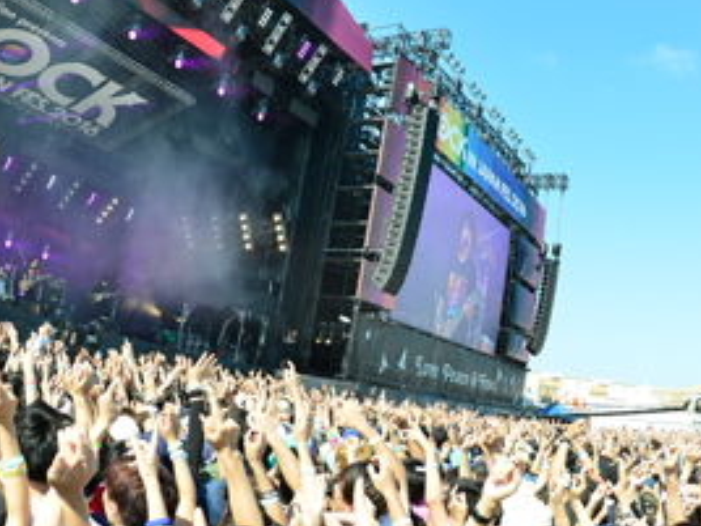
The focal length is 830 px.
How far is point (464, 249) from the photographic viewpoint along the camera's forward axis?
28986mm

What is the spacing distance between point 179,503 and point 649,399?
69.1m

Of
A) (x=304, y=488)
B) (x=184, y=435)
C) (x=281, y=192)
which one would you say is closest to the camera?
(x=304, y=488)

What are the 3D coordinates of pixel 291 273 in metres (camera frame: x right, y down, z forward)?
(-1.69, 0.29, 23.74)

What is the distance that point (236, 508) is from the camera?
10.6 ft

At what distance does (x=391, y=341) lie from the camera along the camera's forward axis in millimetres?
25206

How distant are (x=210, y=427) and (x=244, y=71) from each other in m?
17.6

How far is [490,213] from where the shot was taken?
31.5 m

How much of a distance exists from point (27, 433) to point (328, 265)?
2121 centimetres

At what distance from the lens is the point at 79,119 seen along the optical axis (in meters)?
19.8

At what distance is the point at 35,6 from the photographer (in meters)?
16.1

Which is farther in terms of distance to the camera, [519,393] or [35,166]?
[519,393]

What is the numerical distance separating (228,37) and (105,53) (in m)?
2.68

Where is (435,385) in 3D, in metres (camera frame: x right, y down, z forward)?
(2.89, 4.16, 28.15)

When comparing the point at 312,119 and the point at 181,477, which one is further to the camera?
the point at 312,119

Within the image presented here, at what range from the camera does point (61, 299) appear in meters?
21.5

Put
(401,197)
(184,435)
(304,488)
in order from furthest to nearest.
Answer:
(401,197) → (184,435) → (304,488)

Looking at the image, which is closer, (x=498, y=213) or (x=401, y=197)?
(x=401, y=197)

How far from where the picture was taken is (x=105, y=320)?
68.8 ft

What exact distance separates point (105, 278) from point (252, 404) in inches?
686

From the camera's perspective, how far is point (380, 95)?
2422 cm

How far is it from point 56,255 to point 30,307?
789cm

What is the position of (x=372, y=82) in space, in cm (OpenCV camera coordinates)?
(65, -531, 2405)
